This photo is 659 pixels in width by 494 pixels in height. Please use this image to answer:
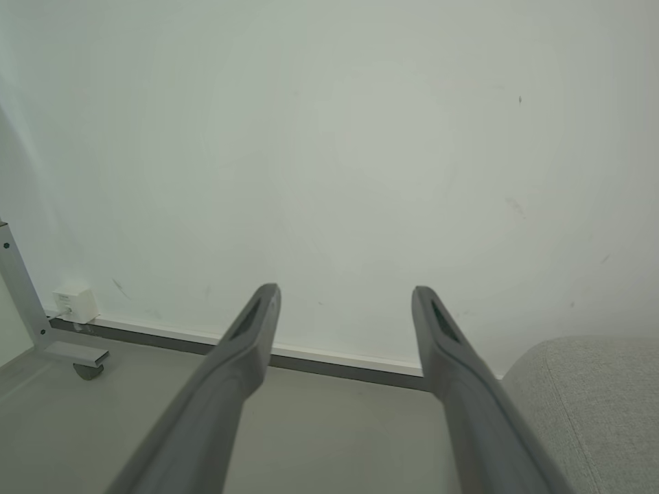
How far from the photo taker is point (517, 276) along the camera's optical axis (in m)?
0.585

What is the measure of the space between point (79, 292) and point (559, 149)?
3.650 ft

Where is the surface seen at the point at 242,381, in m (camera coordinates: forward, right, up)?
(0.081, -0.021, -0.033)

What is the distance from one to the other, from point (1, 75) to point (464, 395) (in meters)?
1.088

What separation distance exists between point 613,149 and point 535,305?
0.284m

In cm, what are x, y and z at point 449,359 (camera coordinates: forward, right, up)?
(7.7, 2.9, -2.7)

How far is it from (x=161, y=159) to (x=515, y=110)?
65.5cm

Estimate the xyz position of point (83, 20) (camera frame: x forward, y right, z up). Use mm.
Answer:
(654, -454, 419)

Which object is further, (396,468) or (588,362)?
(396,468)

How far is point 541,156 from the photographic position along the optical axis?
509 millimetres

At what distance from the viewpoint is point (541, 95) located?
1.587 feet

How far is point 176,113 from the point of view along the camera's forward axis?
0.668 meters

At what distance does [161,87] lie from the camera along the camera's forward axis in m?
0.657

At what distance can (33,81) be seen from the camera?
739 mm

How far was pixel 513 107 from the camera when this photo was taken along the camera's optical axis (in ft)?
1.641

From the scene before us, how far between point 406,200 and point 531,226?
0.216 metres

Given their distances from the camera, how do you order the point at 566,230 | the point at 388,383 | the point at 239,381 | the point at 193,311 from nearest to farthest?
the point at 239,381
the point at 566,230
the point at 388,383
the point at 193,311

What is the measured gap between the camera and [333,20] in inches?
21.01

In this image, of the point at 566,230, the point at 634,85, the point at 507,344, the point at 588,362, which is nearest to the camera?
the point at 588,362

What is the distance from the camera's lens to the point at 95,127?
0.732 meters

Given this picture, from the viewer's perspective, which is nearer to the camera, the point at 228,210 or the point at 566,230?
the point at 566,230

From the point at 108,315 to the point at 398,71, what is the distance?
0.948 meters

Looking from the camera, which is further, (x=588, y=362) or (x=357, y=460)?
(x=357, y=460)
